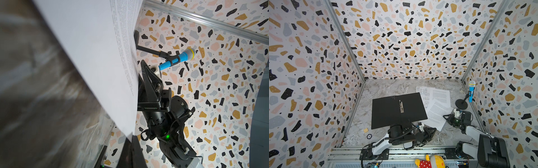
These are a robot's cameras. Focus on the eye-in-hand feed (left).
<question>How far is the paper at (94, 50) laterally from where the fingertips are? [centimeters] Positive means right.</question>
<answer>-1.9</answer>
